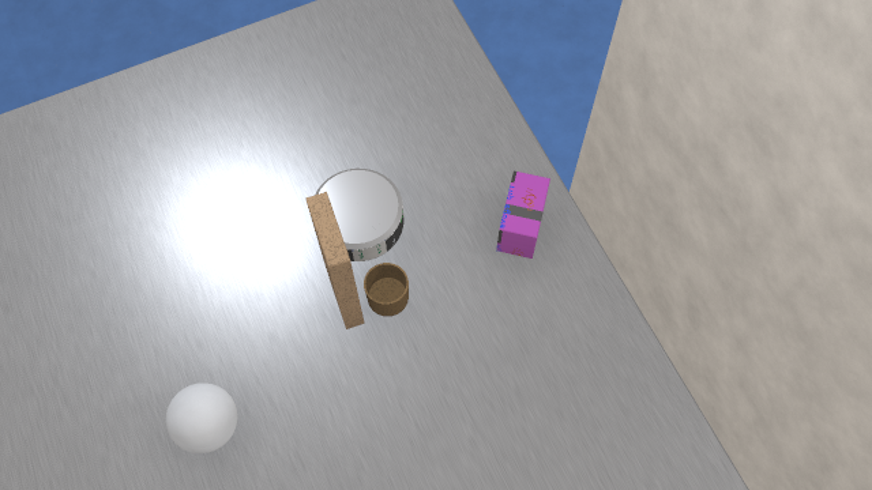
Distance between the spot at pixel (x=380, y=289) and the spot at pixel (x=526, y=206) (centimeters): 15.3
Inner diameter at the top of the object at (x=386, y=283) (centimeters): 3.7
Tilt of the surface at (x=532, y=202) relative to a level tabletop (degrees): 0
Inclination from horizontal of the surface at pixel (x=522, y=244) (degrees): 90
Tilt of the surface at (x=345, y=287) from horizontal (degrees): 90
